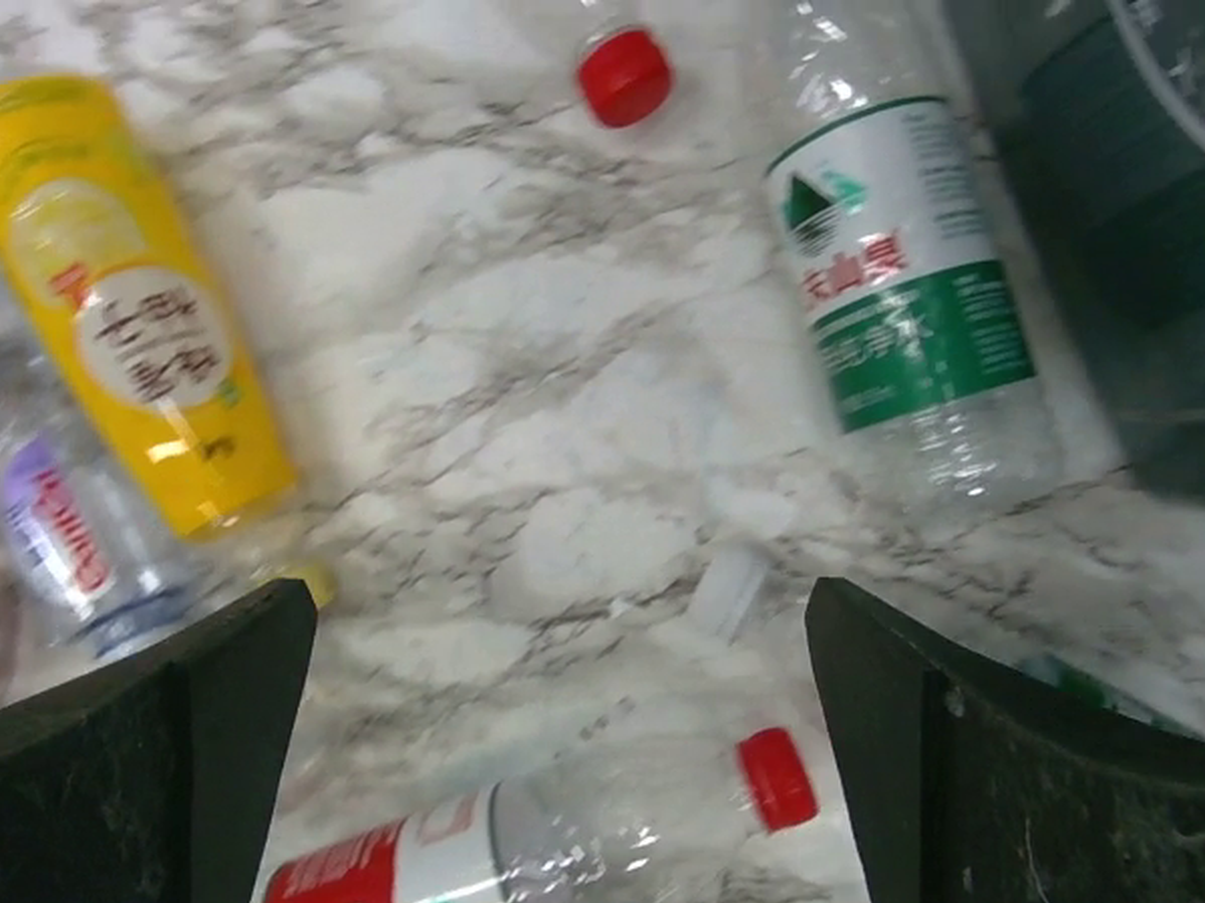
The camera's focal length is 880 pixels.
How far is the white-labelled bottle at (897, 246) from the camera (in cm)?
25.7
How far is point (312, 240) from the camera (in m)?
0.354
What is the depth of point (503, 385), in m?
0.341
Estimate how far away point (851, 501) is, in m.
0.320
